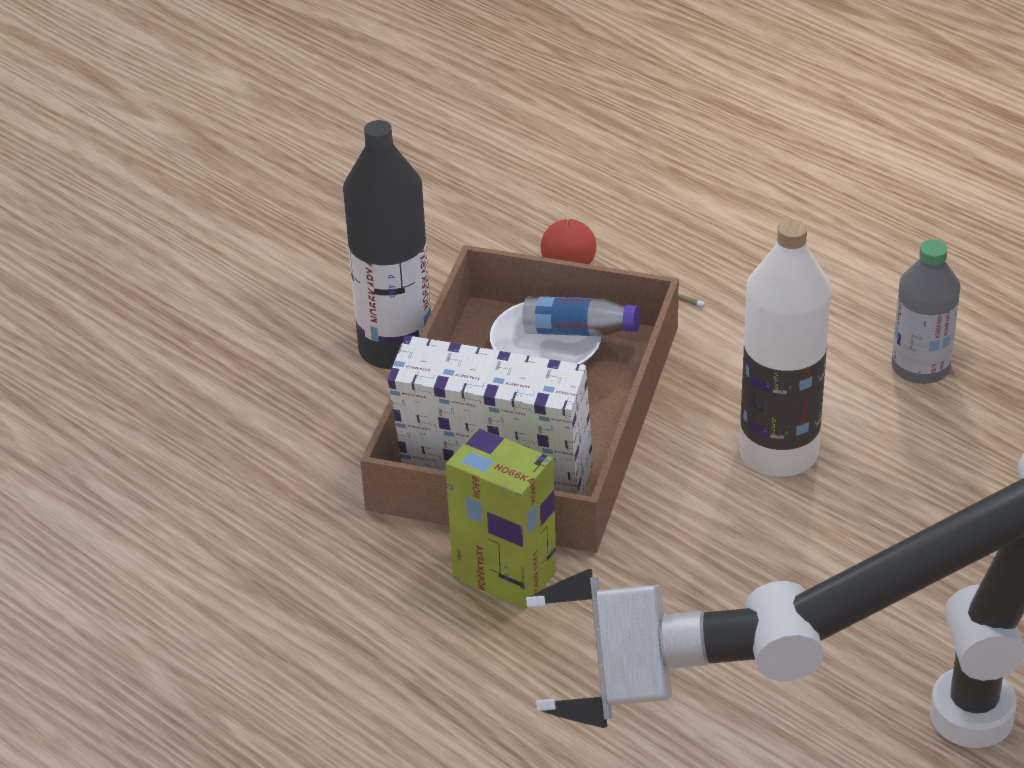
Query: Estimate the distance between the camera and the box near column 501, row 517. Answer in a sentence.
Result: Relative to the camera, the box near column 501, row 517 sits at a depth of 2.42 m.
Query: Check if the surface at column 586, row 234 is closer to camera than the surface at column 458, row 526.
Result: No.
Query: is the bottle near column 784, row 357 further away than 4 m from cam
Result: No.
Query: How far is the surface at column 517, row 571 from where the picture was taken? Answer in a sentence.
Result: The picture puts the surface at column 517, row 571 at a depth of 2.46 m.
Query: camera-to-surface at column 214, row 303 minus camera-to-surface at column 612, row 645? Answer in a sentence.
Result: Depth-wise, the surface at column 214, row 303 exceeds the surface at column 612, row 645 by 0.67 m.
